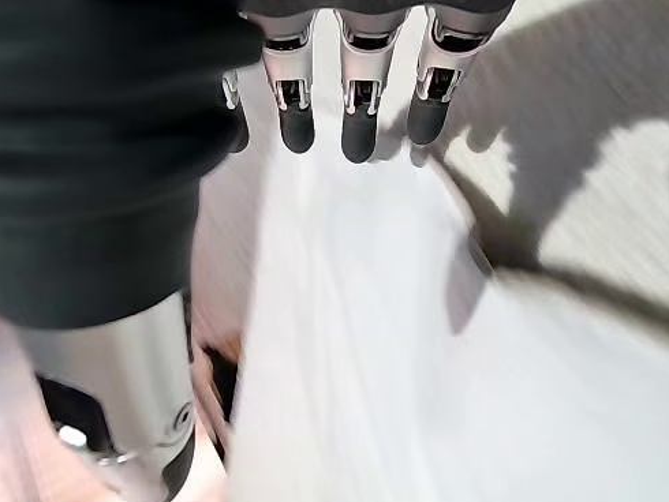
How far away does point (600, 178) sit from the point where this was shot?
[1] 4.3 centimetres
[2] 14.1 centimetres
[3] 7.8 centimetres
2
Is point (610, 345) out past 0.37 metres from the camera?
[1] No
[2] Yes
1
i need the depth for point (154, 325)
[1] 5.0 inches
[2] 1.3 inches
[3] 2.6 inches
3
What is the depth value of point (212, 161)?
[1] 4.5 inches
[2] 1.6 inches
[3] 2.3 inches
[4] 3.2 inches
3
